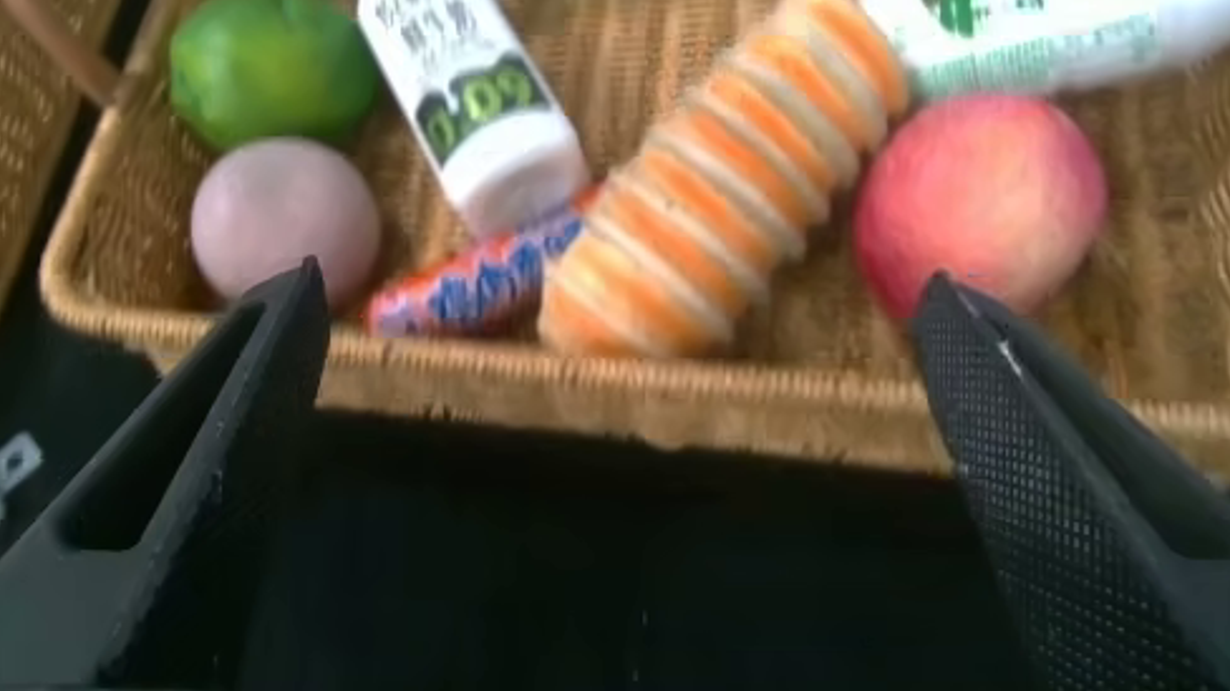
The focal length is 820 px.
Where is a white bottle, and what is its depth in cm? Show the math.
Position in the image: (495, 129)
Opposite edges: (396, 95), (512, 34)
Apparent size = √((512 - 396)² + (95 - 34)²) = 131 px
True size ≈ 4.7 cm
Depth = focal length · true size / apparent size = 820 · 4.7 / 131 = 29.4 cm
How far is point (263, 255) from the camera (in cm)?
29.2
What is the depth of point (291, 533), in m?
0.297
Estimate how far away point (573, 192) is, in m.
0.299
